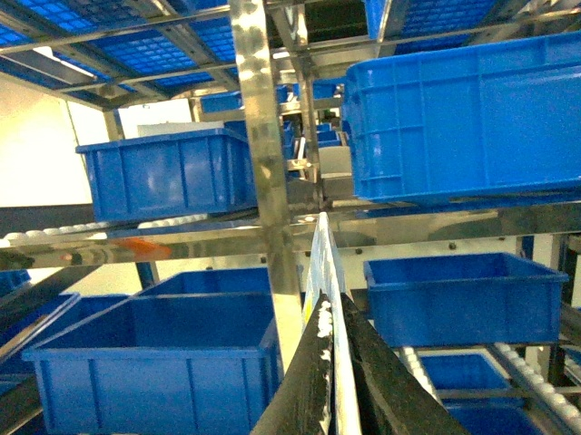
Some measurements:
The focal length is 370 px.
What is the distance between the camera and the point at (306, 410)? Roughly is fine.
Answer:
0.06 meters
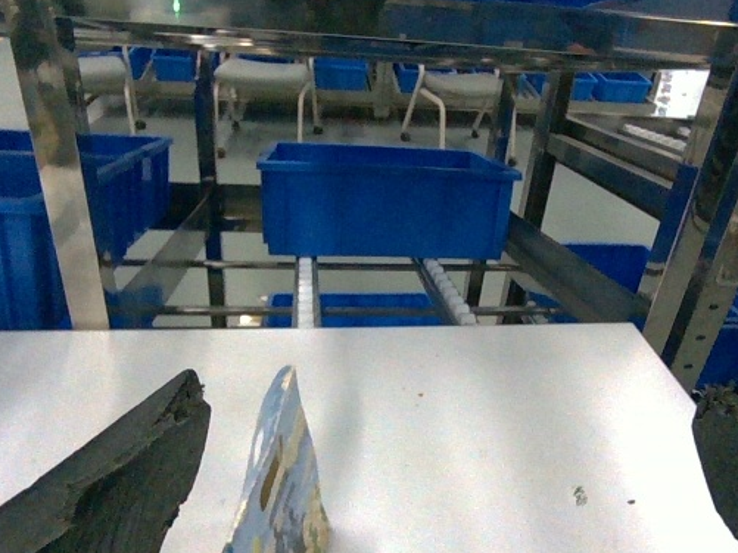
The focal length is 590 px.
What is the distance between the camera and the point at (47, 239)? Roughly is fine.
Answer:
0.68 meters
